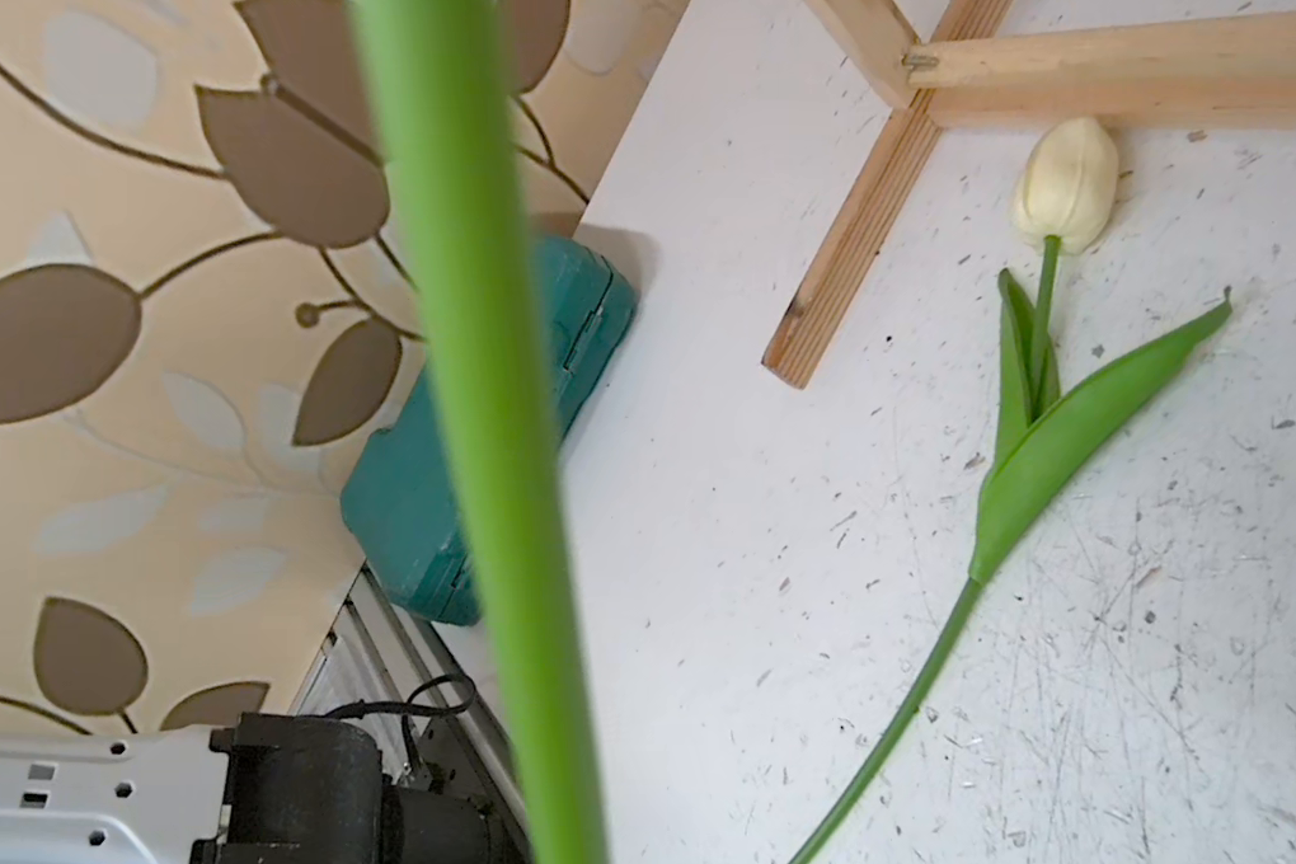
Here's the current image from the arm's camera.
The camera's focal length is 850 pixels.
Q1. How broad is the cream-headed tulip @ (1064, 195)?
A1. About 3.2 cm

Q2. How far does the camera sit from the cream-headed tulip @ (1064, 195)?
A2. About 30.3 cm

